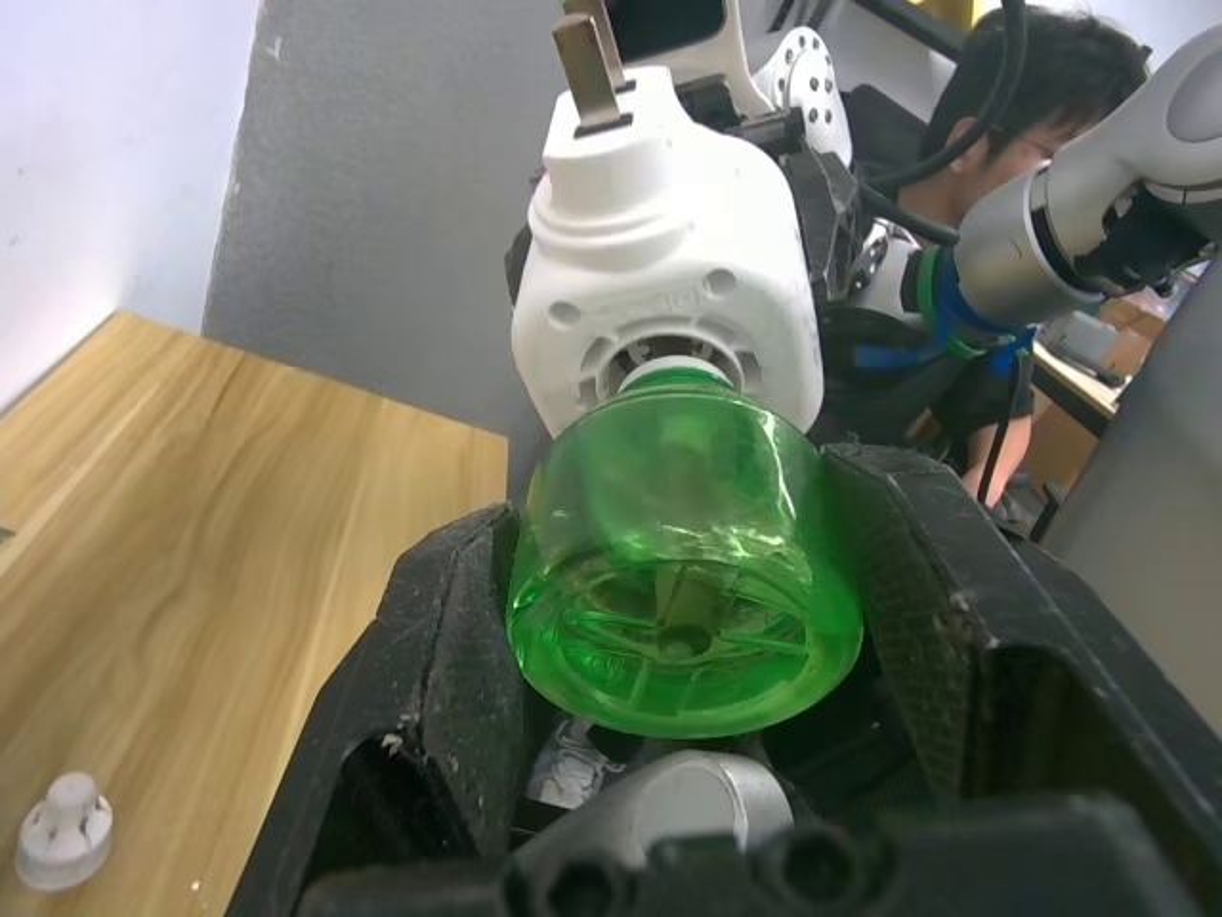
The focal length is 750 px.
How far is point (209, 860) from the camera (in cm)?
23.3
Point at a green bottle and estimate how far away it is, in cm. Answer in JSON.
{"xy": [684, 606], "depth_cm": 9.2}
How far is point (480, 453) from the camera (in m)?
0.458
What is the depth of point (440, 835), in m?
0.066
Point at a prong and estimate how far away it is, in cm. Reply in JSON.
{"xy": [596, 113], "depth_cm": 11.5}
